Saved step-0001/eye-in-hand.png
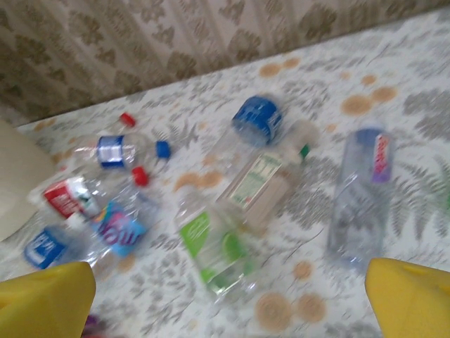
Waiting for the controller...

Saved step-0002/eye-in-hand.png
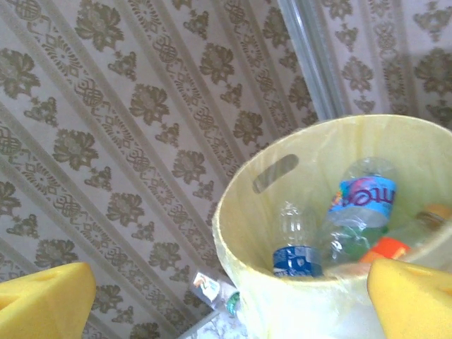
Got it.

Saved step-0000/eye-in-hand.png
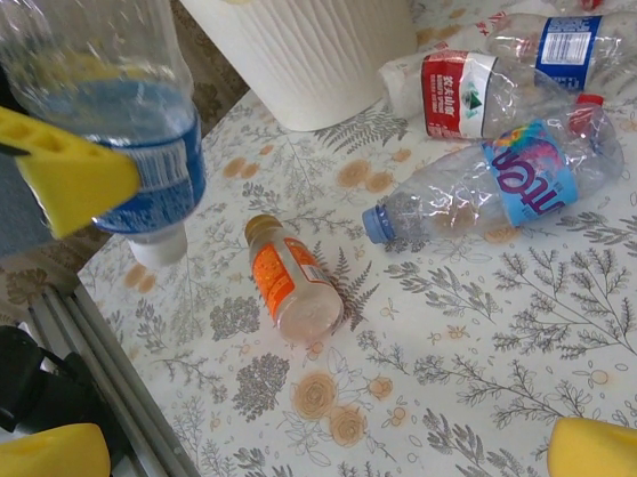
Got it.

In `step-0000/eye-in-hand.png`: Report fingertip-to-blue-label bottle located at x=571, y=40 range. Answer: 409 mm
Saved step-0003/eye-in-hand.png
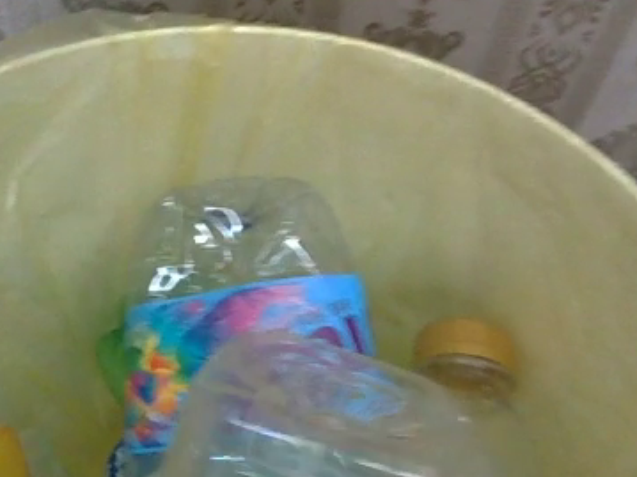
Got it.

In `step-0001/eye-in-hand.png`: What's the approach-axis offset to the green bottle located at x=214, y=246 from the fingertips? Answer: 165 mm
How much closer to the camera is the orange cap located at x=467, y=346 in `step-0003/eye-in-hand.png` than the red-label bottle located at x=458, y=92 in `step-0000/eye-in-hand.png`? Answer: 139 mm
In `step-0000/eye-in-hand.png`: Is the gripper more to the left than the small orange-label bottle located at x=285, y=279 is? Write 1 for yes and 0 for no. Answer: 0
